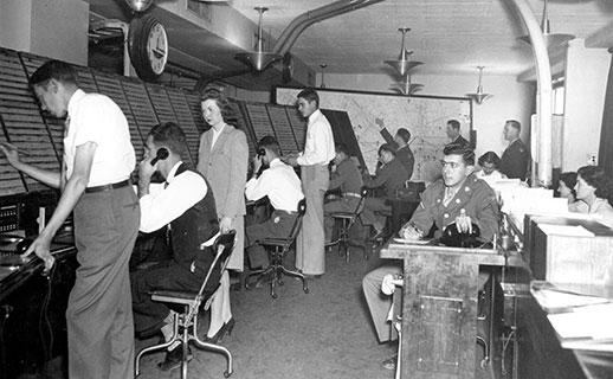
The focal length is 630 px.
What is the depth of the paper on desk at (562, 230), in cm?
221.8
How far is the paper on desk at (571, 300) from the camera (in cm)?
179.1
